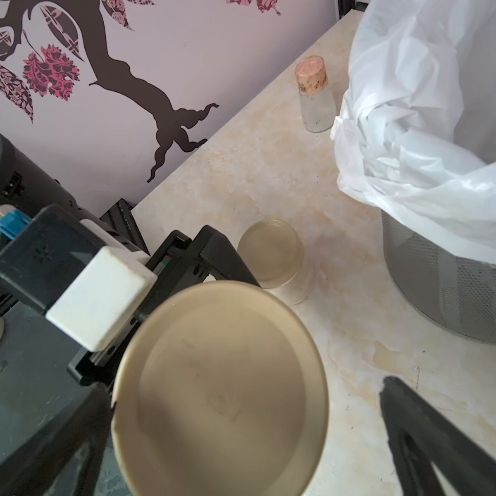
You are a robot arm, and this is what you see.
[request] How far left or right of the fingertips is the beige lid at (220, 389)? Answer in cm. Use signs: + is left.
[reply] 1
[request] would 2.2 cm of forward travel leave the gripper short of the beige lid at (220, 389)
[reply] no
